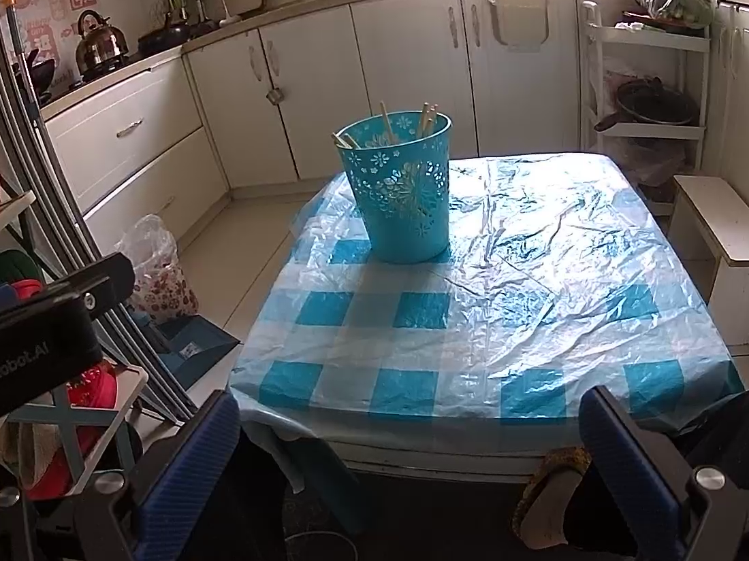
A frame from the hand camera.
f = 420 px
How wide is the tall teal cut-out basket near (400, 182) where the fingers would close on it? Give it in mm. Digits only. 109
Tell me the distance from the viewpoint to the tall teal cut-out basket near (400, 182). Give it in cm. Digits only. 43.4
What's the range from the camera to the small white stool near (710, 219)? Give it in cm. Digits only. 75.2
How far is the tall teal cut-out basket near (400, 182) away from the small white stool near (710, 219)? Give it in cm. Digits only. 74.8
